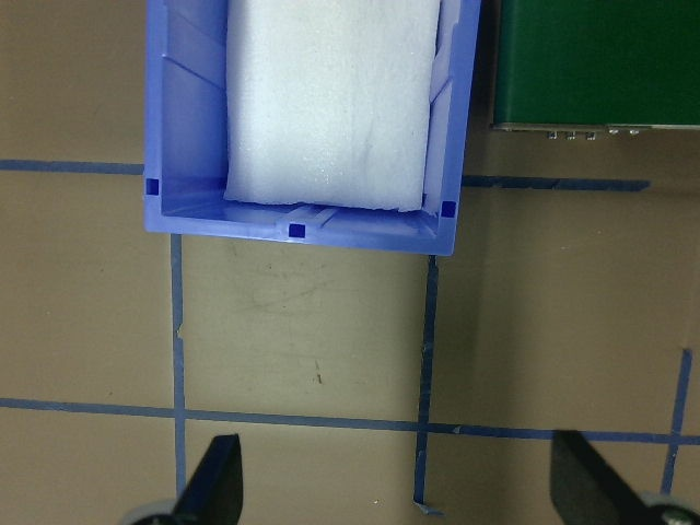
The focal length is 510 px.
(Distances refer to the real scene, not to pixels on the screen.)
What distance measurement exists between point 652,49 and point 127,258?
0.47m

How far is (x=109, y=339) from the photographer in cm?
49.3

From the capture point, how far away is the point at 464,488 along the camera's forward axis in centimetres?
50.2

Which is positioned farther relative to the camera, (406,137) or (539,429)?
(539,429)

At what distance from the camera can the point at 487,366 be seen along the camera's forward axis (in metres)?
0.48

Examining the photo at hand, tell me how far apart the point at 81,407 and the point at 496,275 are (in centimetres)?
42.6

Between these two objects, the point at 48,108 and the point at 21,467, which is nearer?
the point at 48,108

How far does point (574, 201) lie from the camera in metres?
0.45

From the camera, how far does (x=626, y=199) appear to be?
1.468ft

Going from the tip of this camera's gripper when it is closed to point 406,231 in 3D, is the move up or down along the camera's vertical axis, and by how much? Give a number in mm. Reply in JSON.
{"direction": "up", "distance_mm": 80}

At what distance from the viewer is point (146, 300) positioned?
1.588 feet

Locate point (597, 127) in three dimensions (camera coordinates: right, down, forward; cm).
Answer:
(17.9, -10.0, 37.1)

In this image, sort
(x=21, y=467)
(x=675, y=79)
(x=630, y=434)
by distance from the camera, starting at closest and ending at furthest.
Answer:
(x=675, y=79) → (x=630, y=434) → (x=21, y=467)

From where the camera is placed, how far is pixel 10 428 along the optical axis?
515 mm

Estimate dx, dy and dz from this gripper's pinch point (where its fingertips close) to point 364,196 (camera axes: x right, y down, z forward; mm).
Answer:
(-3, -115, 267)

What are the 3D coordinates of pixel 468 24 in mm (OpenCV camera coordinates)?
(69, -143, 301)

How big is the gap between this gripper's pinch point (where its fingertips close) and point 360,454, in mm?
365

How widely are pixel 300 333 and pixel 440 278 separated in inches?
5.57

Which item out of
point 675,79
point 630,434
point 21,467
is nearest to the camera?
point 675,79

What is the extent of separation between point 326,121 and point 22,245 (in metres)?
0.32

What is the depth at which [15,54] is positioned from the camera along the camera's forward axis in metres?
0.45

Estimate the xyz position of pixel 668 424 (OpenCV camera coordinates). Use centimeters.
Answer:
(30.1, 15.3, 48.1)

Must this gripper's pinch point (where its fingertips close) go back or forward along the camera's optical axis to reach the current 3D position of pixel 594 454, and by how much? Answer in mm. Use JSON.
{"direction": "back", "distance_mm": 31}

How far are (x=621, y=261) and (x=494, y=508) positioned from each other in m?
0.27

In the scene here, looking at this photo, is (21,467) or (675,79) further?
(21,467)

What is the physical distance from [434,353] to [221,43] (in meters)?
0.33

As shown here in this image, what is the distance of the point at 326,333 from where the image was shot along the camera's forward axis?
18.95 inches
